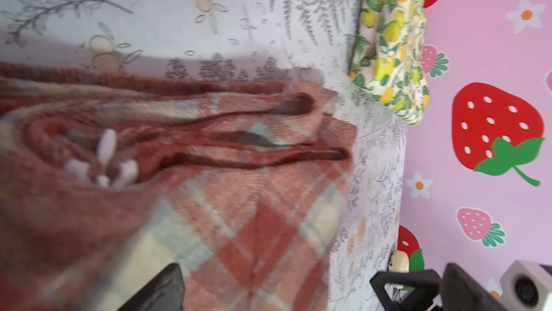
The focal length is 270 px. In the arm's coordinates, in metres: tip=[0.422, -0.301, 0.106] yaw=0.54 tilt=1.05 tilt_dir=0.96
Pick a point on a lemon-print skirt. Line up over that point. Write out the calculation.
Lemon-print skirt: pixel (386, 70)
Spot straight below the gripper: (200, 232)
Offset right in the picture: about 0.243 m
Offset up in the picture: about 0.081 m
Picture right, in the arm's axes = (cos(yaw), sin(yaw)) = (cos(0.54), sin(0.54)) = (0.858, 0.514)
Picture up, in the arm's axes = (-sin(yaw), cos(yaw)) = (-0.514, 0.858)
Move = offset right * picture right + offset up * picture up = 0.243 * (0.858, 0.514) + 0.081 * (-0.514, 0.858) = (0.167, 0.194) m
Goal = tip + move = (0.422, -0.301) + (0.167, 0.194) = (0.589, -0.107) m
Length of the move = sqrt(0.167^2 + 0.194^2) = 0.256 m
Lined up already (within 0.02 m)? 0.256 >= 0.02, so no
